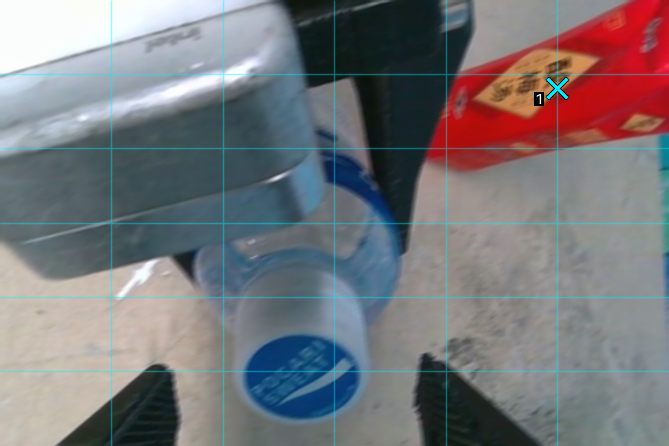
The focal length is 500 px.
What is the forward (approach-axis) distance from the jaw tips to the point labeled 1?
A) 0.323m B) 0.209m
B)
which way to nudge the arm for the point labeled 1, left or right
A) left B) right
B)
